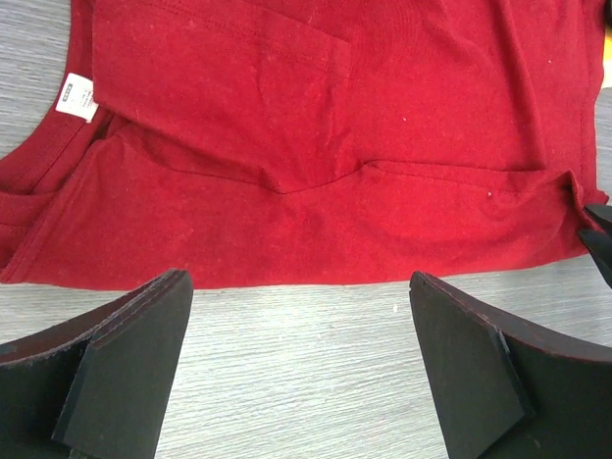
Q1. Answer this for the image: the spot at pixel column 440, row 163 closer to the camera than the spot at pixel column 261, row 240?
[A] No
[B] Yes
A1. [A] No

Q2. Would you say the spot at pixel column 522, row 166 lies more than 310 mm from where the camera is?
[A] Yes
[B] No
A2. [A] Yes

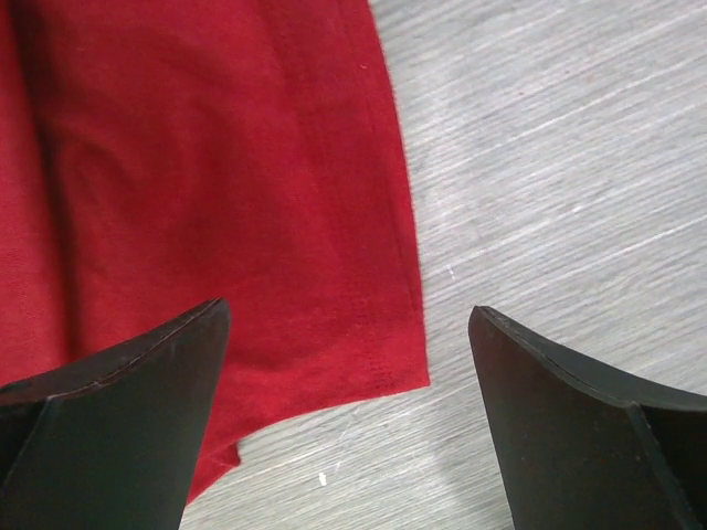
Q3. Answer this for the image: the spot at pixel column 506, row 417 closer to the camera than the spot at pixel column 441, row 36?
[A] Yes
[B] No
A3. [A] Yes

Q4. Would you say the spot at pixel column 499, row 502 lies more than 500 mm from where the camera is?
[A] No
[B] Yes
A4. [A] No

